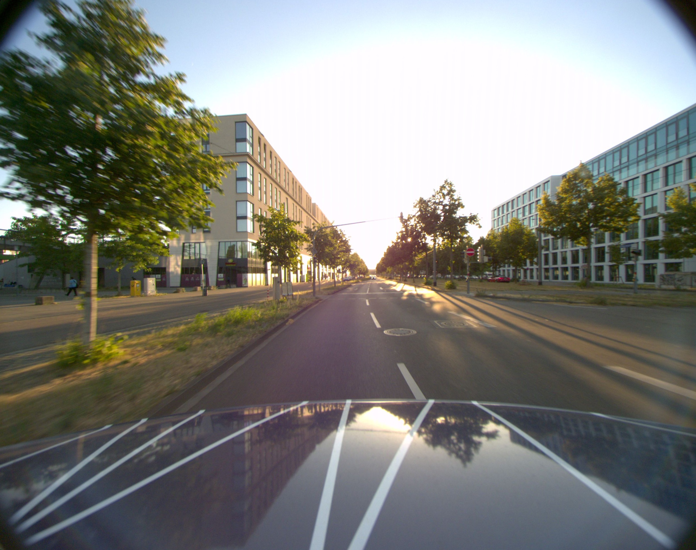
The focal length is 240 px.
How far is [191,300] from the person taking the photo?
1817 cm

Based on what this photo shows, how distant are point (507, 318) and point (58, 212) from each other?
1161cm

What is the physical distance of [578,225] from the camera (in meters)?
20.4

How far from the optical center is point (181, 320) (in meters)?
10.8

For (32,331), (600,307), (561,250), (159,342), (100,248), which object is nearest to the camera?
(159,342)

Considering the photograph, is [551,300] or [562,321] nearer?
[562,321]

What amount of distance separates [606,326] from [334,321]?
8193mm

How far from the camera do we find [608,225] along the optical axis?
19.3 meters

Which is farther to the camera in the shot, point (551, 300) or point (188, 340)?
point (551, 300)

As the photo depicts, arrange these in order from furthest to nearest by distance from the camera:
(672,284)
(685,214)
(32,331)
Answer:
(672,284) > (685,214) > (32,331)

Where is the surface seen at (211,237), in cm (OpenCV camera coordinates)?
(-2033, -589, 3618)

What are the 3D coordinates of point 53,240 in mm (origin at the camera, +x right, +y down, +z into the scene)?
(-34918, -4400, 28843)

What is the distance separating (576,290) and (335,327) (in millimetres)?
22246

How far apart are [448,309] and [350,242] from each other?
76.1 feet

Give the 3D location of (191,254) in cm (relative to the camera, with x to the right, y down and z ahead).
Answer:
(-2386, -343, 3701)

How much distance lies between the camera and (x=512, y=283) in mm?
31978

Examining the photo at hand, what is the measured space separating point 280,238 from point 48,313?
11934 millimetres

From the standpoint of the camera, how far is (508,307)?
11054 millimetres

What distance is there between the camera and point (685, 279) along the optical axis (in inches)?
879

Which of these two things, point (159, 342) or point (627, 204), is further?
point (627, 204)

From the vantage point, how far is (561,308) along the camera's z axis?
33.8ft

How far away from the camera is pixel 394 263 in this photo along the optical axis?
6075 centimetres

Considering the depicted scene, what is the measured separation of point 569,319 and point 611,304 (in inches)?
190
